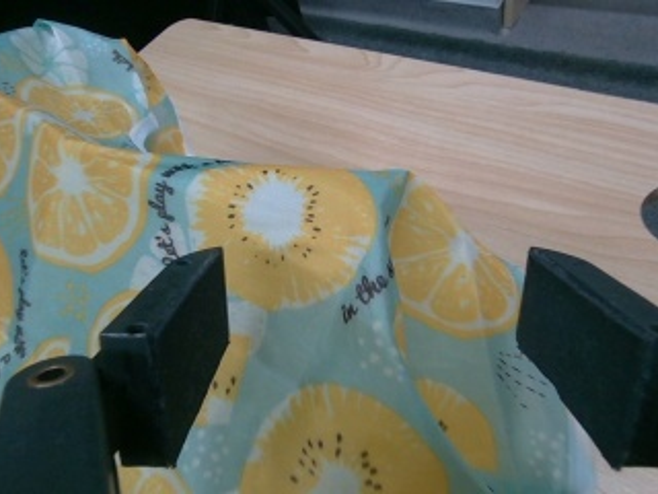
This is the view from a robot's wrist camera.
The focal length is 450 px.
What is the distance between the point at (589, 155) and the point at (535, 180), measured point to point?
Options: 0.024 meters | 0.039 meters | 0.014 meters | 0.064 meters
0.039 meters
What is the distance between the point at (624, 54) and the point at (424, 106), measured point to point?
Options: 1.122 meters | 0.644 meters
1.122 meters
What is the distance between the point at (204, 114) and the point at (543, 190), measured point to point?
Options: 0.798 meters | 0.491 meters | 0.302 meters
0.302 meters
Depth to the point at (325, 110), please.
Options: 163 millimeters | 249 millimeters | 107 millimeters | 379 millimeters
379 millimeters
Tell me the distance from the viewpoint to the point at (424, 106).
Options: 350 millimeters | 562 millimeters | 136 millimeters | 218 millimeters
350 millimeters
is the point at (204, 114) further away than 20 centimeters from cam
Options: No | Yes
Yes
